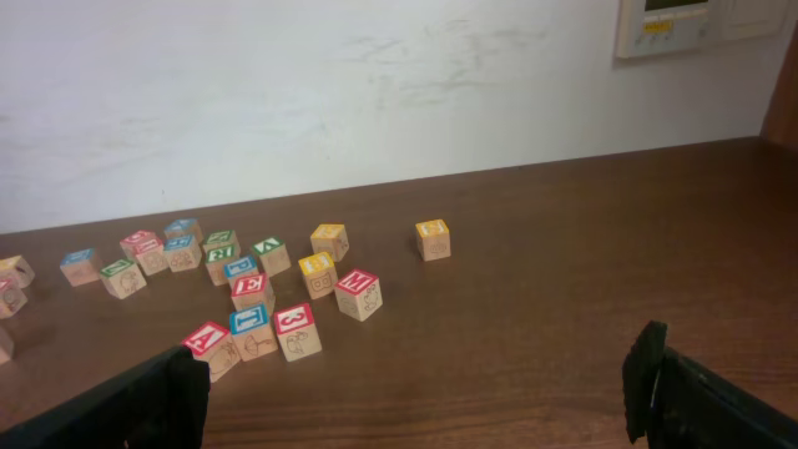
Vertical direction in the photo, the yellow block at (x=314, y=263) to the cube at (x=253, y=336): down.
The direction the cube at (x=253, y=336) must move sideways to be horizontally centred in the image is right.
